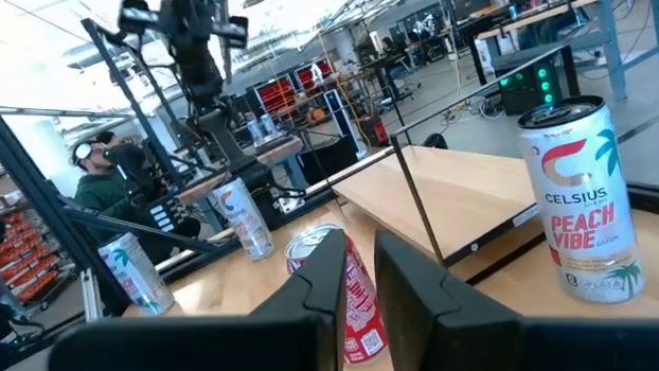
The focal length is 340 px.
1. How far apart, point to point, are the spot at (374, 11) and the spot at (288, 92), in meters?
about 1.548 meters
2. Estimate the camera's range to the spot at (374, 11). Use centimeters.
about 446.5 centimeters
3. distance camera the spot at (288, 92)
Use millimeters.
about 4395 millimeters
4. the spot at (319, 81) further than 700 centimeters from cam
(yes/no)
no
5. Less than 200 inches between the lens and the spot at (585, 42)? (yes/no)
yes
